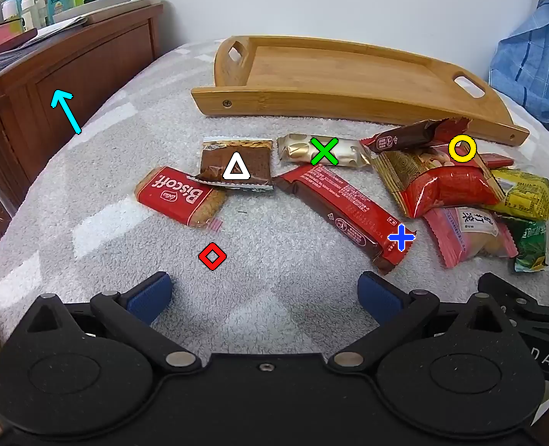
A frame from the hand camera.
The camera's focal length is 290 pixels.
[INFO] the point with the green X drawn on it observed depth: 8 in
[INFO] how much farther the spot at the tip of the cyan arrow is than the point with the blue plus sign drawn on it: 4 in
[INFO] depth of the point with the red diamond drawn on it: 6 in
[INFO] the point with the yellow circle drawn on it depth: 7 in
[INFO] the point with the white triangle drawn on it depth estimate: 7 in
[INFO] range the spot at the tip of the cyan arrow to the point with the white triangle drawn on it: 12 in
